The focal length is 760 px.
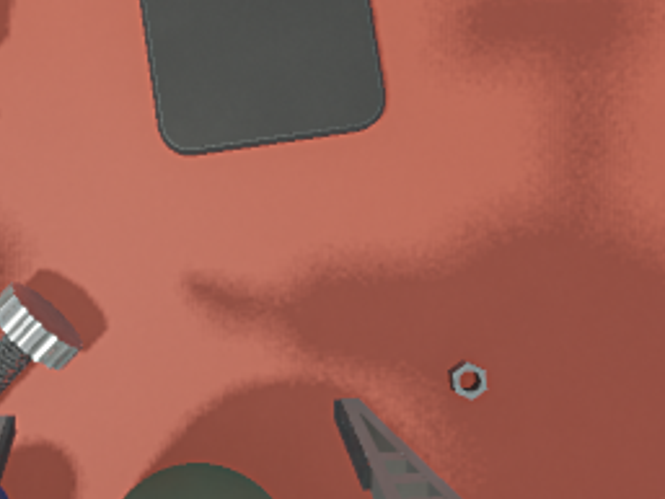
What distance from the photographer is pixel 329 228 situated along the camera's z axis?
0.243m

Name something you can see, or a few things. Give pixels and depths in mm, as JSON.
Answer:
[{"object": "nut", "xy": [477, 383], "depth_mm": 250}]

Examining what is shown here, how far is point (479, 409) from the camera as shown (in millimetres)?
253

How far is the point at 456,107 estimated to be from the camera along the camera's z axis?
248mm

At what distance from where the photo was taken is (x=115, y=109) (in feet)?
0.755
